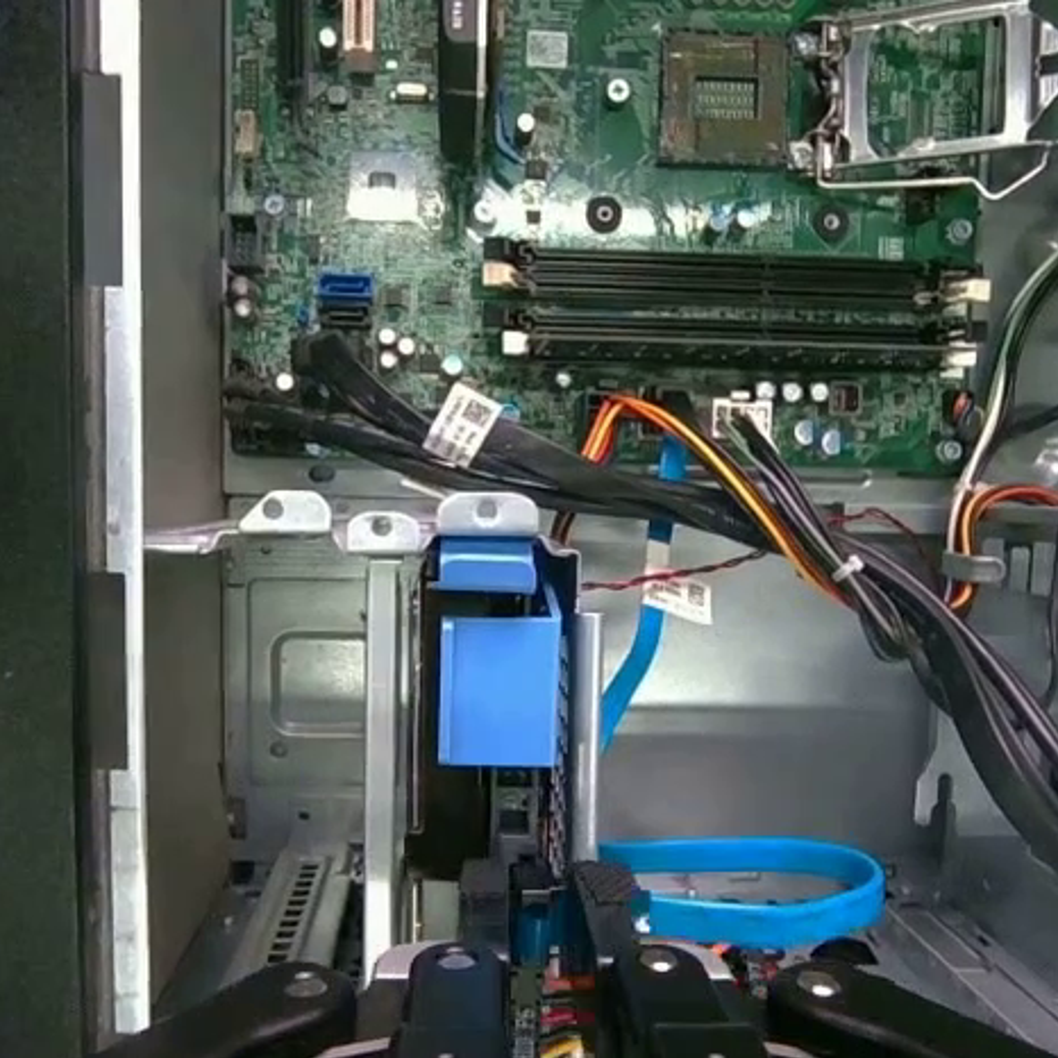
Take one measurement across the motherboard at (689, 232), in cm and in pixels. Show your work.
Real size ≈ 24.6 cm
Edge pixels: (223, 221), (976, 239)
Apparent size = √((976 - 223)² + (239 - 221)²) = 753 px
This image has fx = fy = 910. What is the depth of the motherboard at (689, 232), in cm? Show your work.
Distance from the camera = focal length · real size / apparent size = 910 · 24.6 / 753 = 29.7 cm
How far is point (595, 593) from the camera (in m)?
0.315
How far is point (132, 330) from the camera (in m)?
0.141
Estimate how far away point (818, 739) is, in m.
0.324
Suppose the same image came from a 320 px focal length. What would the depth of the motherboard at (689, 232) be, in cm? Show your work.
Distance from the camera = focal length · real size / apparent size = 320 · 24.6 / 753 = 10.5 cm
